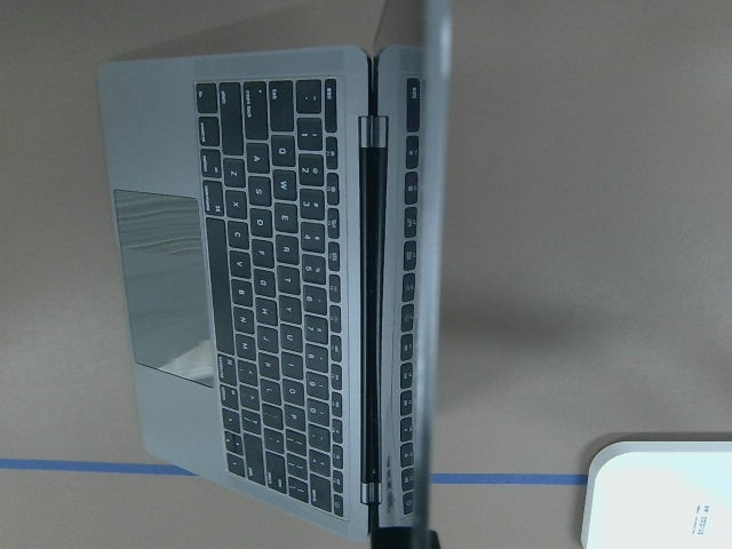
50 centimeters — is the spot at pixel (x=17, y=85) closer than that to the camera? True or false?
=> true
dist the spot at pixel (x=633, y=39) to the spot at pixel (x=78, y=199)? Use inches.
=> 15.1 inches
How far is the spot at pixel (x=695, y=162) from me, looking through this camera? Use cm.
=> 34.3 centimeters
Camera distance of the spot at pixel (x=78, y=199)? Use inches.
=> 15.0 inches
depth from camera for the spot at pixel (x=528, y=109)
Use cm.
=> 33.9 centimeters
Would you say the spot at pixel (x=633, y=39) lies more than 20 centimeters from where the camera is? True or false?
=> true
